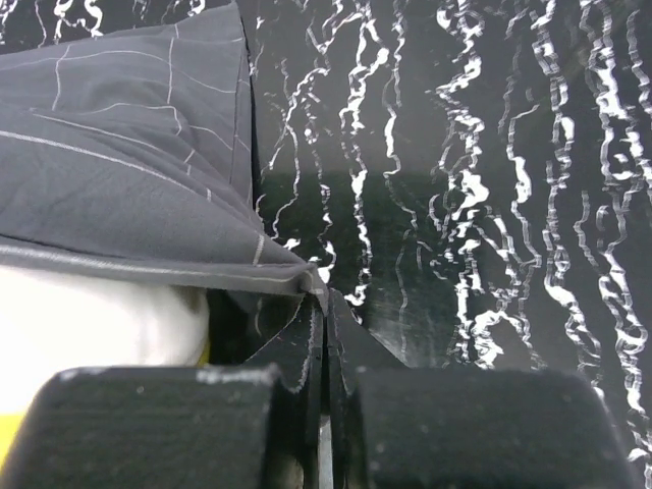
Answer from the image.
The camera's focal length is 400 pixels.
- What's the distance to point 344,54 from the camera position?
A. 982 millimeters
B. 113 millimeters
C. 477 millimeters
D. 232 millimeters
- C
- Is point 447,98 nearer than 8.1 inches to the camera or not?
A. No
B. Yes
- A
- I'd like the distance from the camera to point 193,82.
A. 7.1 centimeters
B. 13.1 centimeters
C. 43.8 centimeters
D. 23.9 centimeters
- C
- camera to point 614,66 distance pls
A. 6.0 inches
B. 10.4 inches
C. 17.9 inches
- C
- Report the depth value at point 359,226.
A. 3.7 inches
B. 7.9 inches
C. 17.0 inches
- C
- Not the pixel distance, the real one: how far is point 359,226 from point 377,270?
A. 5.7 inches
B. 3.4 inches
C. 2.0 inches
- C
